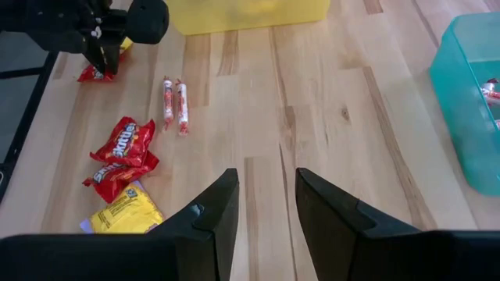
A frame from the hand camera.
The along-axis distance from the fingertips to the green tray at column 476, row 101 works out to 13.6 cm.
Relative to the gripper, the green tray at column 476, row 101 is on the right.
